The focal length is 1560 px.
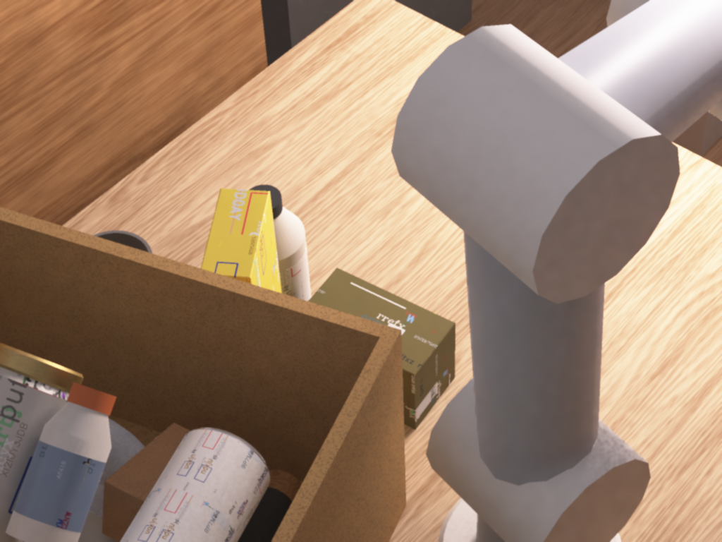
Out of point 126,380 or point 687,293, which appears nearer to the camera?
point 126,380

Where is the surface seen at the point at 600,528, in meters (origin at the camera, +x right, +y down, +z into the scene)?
(0.164, 0.176, 1.070)

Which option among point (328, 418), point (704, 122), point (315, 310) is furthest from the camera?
point (704, 122)

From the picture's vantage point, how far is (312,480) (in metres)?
0.993

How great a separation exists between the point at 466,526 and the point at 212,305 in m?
0.258

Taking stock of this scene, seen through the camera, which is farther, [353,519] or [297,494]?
[353,519]

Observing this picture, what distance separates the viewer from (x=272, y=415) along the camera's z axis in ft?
3.931

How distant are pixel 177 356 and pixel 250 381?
0.204ft

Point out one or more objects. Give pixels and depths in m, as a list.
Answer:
- bottle [65,470]: 1.008 m

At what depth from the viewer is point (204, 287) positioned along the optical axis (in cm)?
111.1

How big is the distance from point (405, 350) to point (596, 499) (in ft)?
0.850

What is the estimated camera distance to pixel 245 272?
1.130 metres

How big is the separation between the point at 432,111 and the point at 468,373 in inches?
20.83

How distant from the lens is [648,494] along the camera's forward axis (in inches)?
48.63

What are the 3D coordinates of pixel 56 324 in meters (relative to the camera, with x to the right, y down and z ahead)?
(-0.241, 0.042, 1.231)

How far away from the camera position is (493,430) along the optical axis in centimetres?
99.8

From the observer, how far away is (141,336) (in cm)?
119.3

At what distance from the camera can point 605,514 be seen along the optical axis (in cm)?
106.0
